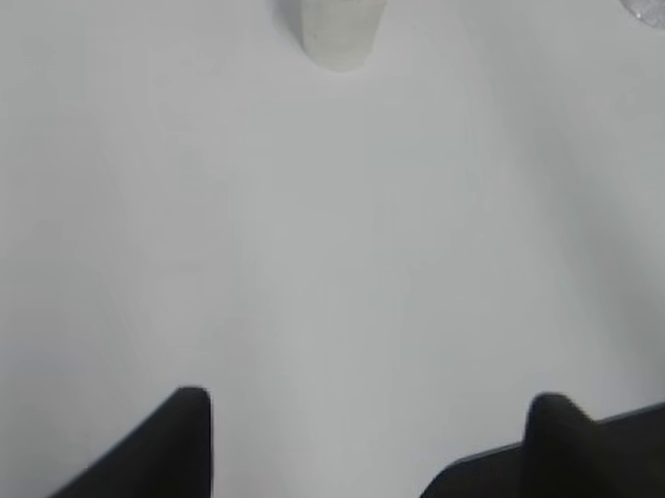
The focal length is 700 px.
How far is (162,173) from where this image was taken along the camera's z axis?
458 millimetres

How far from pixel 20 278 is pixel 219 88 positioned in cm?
18.4

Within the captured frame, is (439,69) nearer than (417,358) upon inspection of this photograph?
No

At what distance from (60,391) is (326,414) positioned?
140 millimetres

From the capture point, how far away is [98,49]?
1.668ft

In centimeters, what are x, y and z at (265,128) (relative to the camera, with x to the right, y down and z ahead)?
(-4.6, -8.3, 48.5)

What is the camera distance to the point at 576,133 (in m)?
0.504

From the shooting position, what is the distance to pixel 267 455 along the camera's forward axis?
372 millimetres

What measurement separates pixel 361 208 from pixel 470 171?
84mm

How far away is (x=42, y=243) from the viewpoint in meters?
0.426

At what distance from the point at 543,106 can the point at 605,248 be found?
0.123 meters

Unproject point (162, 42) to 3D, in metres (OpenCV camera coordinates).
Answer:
(-0.123, -0.150, 0.517)

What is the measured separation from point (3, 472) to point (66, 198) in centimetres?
16.5

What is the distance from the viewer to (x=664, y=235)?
1.521ft

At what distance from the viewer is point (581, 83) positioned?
1.741 feet

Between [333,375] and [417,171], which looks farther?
[417,171]

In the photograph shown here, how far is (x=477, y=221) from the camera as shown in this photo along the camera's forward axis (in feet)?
1.503

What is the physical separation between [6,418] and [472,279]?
0.270m

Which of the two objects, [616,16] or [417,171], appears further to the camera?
[616,16]

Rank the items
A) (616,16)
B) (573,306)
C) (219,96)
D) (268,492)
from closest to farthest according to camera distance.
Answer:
(268,492) < (573,306) < (219,96) < (616,16)

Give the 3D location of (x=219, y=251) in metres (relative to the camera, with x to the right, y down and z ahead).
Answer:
(-0.068, 0.001, 0.433)

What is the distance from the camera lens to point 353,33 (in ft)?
1.574

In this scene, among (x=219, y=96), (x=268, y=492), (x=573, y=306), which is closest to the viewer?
(x=268, y=492)
